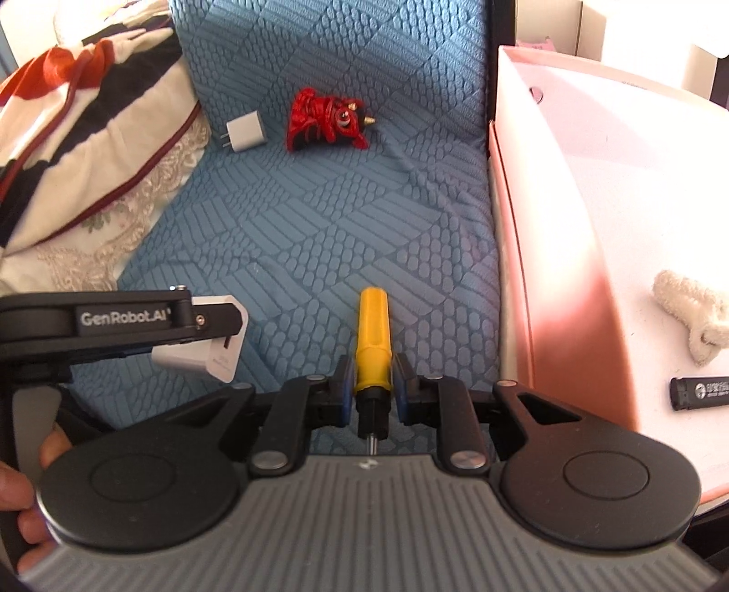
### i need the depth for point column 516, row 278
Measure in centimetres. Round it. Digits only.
21

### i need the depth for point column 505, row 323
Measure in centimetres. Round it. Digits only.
21

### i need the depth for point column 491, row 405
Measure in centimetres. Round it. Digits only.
9

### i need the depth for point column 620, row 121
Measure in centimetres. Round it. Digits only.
25

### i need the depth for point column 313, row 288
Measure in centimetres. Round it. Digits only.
25

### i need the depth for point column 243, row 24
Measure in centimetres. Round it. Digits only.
27

